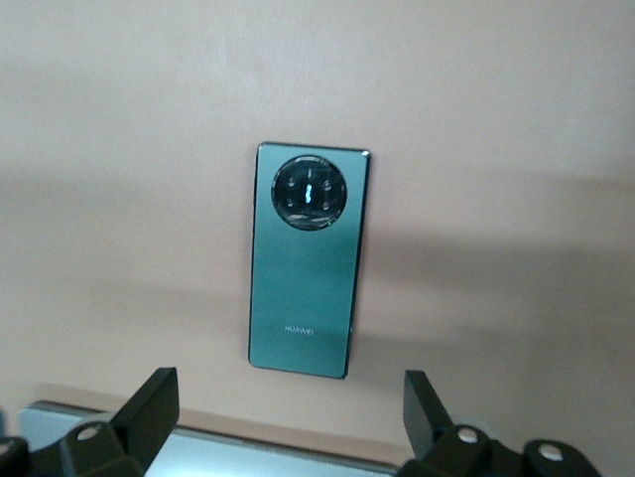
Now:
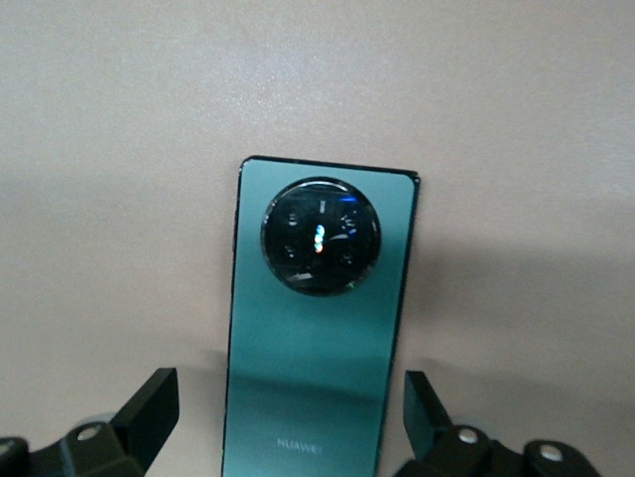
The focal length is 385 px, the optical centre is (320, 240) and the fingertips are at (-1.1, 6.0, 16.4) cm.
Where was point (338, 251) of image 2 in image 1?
[320, 201]
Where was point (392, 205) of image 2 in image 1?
[353, 173]
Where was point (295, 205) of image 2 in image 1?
[292, 173]
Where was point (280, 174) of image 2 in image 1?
[282, 153]
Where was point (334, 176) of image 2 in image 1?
[317, 154]
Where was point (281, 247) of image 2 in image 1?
[284, 200]
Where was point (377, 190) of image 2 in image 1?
[343, 163]
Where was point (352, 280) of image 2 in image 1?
[329, 219]
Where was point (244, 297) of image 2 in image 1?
[261, 235]
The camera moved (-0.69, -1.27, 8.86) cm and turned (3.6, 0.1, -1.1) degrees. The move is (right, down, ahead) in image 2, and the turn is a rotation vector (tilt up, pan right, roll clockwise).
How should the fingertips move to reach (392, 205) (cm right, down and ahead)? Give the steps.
Same point in image 1: (353, 173)
Lens distortion: small
Corrected for the turn = (353, 173) rotated by (-3.6, -0.1, 1.1) degrees = (353, 198)
Shift in x = 353 - 392 = -39 px
Pixels from centre = 353 - 320 = 33 px
Depth = (focal length * move right - pixels from centre * move ahead) / shift = (385 * (-0.69) - 33 * 8.86) / (-39) = (-265.65 - 292.38) / (-39) = -558.03 / (-39) = 14.3 cm
Right of the camera = (x - centre x) * depth / focal length = (392 - 320) * 14.3 / 385 = 2.7 cm
Down from the camera = (y - centre y) * depth / focal length = (205 - 240) * 14.3 / 385 = -1.3 cm
From the fingertips = (right, down, depth) - fingertips = (2.7, -1.3, 14.3) - (-1.1, 6.0, 16.4) = (3.8, -7.3, -2.1) cm
Between the fingers? no
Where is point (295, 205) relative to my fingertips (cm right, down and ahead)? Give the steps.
Same point in image 1: (292, 173)
Lens distortion: small
Corrected for the turn = (292, 173) rotated by (-3.6, -0.1, 1.1) degrees = (293, 197)
Shift in y = 197 - 205 = -8 px, too small to triangulate
Depth by eye ~ 14.9 cm
Right of the camera = (x - centre x) * depth / focal length = (295 - 320) * 14.9 / 385 = -1.0 cm
Down from the camera = (y - centre y) * depth / focal length = (205 - 240) * 14.9 / 385 = -1.4 cm
From the fingertips = (right, down, depth) - fingertips = (-1.0, -1.4, 14.9) - (-1.1, 6.0, 16.4) = (0.1, -7.4, -1.5) cm
Between the fingers? no
